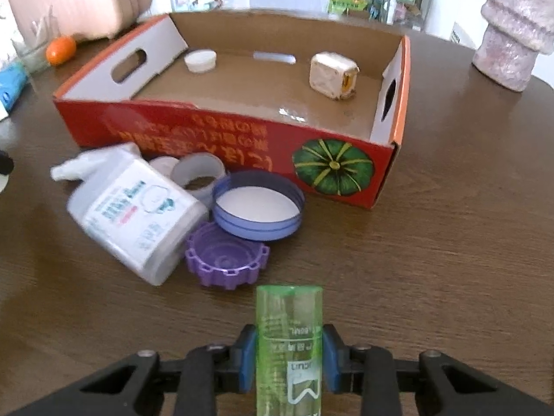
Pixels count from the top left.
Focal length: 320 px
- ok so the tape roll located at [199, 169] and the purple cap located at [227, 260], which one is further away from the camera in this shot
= tape roll
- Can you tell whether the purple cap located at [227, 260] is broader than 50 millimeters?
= No
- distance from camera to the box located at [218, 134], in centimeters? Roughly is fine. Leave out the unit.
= 23
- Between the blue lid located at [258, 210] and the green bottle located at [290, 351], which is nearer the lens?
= green bottle
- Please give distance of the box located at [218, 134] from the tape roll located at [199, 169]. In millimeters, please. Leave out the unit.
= 41
